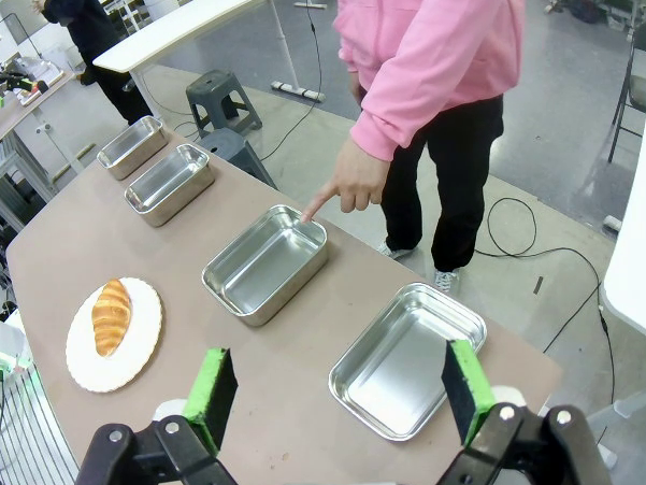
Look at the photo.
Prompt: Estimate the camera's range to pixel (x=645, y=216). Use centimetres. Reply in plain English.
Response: Roughly 51.7 centimetres.

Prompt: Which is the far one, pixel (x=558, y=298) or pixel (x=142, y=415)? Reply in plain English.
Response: That would be pixel (x=558, y=298).

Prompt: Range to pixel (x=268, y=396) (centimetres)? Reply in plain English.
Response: Its depth is about 49.3 centimetres.

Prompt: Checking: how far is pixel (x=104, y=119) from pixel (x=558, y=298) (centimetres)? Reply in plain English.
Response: Just about 385.6 centimetres.

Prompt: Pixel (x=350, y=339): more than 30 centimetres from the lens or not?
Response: Yep

